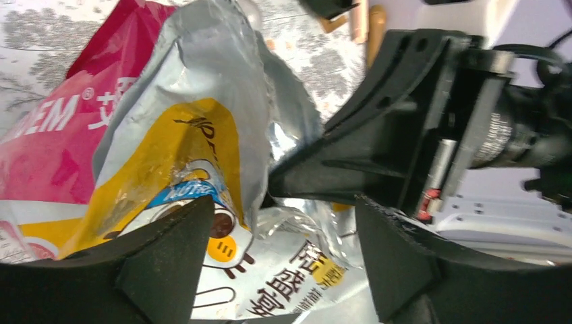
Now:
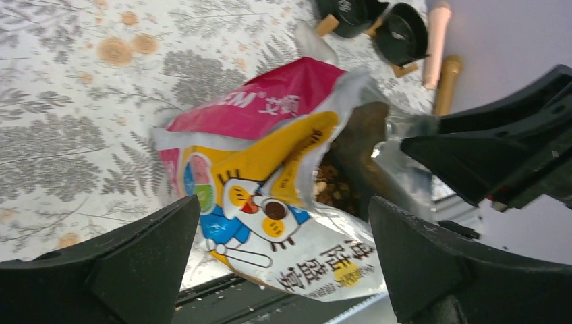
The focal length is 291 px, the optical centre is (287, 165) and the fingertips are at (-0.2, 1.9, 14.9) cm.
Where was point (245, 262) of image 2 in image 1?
[201, 307]
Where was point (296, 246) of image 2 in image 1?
[257, 263]
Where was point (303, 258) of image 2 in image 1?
[270, 274]
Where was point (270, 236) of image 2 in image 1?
[221, 262]
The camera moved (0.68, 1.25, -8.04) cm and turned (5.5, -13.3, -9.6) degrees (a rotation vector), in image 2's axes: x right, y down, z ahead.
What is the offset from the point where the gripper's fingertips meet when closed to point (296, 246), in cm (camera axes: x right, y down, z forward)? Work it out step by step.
Match in image 1: (257, 263)
Lens distortion: small
Corrected for the turn = (257, 263) rotated by (-5.5, 13.3, 9.6) degrees = (306, 294)
Parallax in y = 294 - 246 = 48 px
Pixels from centre = 294 - 165 = 129 px
Depth = (focal length * move down - pixels from centre * move ahead) / parallax = (291 * 1.25 - 129 * (-8.04)) / 48 = (363.75 - (-1037.16)) / 48 = 1400.91 / 48 = 29.2 cm
Right of the camera = (x - centre x) * depth / focal length = (296 - 287) * 29.2 / 291 = 0.9 cm
Down from the camera = (y - centre y) * depth / focal length = (246 - 165) * 29.2 / 291 = 8.1 cm
From the fingertips = (right, down, depth) - fingertips = (0.9, 8.1, 29.2) - (-0.2, 1.9, 14.9) = (1.1, 6.2, 14.3) cm
Between the fingers? no
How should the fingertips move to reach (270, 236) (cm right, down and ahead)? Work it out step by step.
Match in image 1: (221, 262)
Lens distortion: small
Corrected for the turn = (221, 262) rotated by (-5.5, 13.3, 9.6) degrees = (271, 283)
Parallax in y = 283 - 236 = 47 px
Pixels from centre = 283 - 165 = 118 px
Depth = (focal length * move down - pixels from centre * move ahead) / parallax = (291 * 1.25 - 118 * (-8.04)) / 47 = (363.75 - (-948.72)) / 47 = 1312.47 / 47 = 27.9 cm
Right of the camera = (x - centre x) * depth / focal length = (270 - 287) * 27.9 / 291 = -1.6 cm
Down from the camera = (y - centre y) * depth / focal length = (236 - 165) * 27.9 / 291 = 6.8 cm
From the fingertips = (right, down, depth) - fingertips = (-1.6, 6.8, 27.9) - (-0.2, 1.9, 14.9) = (-1.4, 4.9, 13.0) cm
Between the fingers? no
